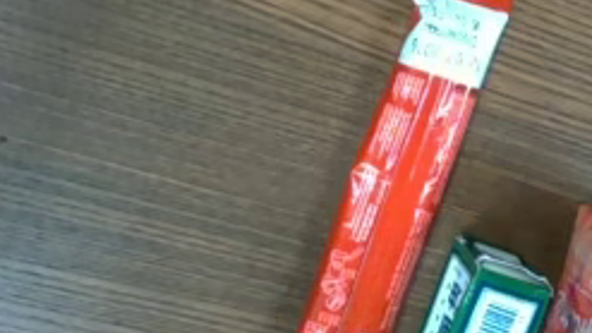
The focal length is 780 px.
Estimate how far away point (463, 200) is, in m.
0.253
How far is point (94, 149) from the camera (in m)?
0.230
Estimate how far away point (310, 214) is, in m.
0.244
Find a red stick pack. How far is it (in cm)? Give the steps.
Pixel: (399, 178)
Endpoints: (343, 199), (427, 228)
Size in the image = sqrt((427 - 343)^2 + (228 - 199)^2) = 89 px
True size ≈ 2.8 cm
Distance from the camera = focal length * true size / size in the image = 780 * 2.8 / 89 = 24.5 cm
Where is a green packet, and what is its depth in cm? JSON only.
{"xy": [482, 322], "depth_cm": 22.3}
